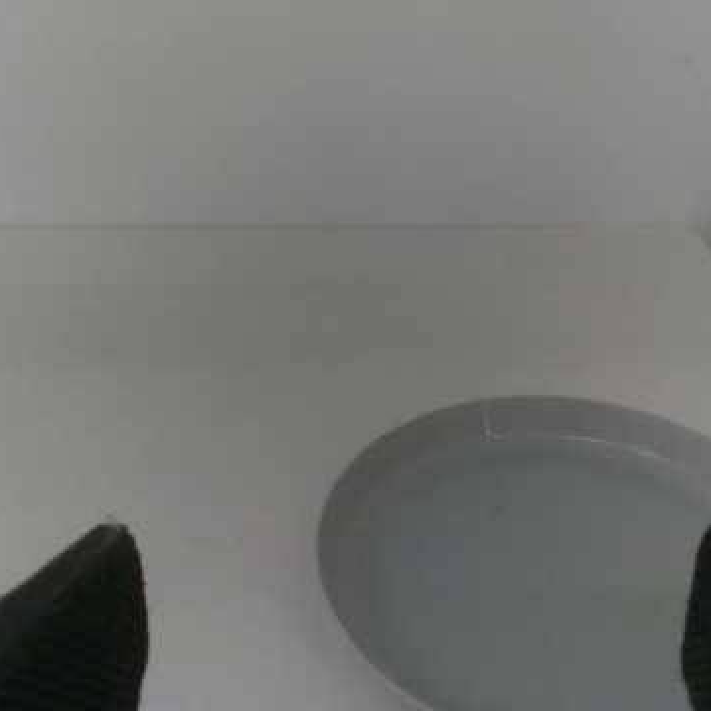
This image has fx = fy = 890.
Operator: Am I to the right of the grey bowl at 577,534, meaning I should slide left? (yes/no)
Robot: No
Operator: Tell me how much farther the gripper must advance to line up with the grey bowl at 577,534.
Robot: About 21.3 cm
